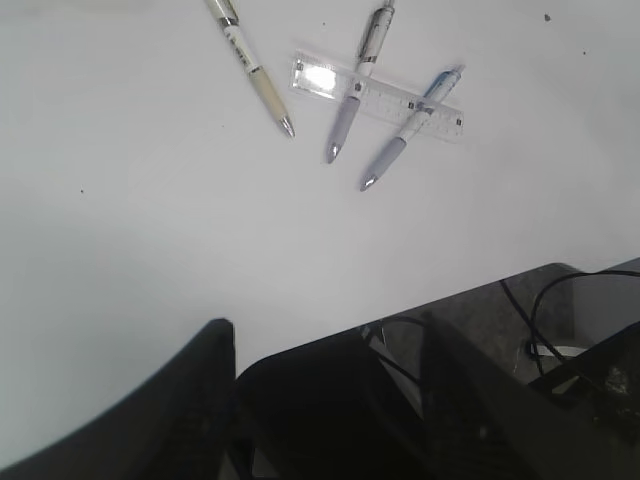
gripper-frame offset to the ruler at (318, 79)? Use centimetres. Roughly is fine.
Go 1 centimetre to the left, 4 centimetres up and 30 centimetres forward.
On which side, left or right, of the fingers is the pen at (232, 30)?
I'd say left.
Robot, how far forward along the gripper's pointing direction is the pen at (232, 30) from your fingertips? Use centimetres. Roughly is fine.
28 centimetres in the pointing direction.
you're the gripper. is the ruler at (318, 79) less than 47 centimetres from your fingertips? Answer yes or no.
Yes.
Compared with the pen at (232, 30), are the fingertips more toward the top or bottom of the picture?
The fingertips are nearer the bottom of the picture than the pen at (232, 30).
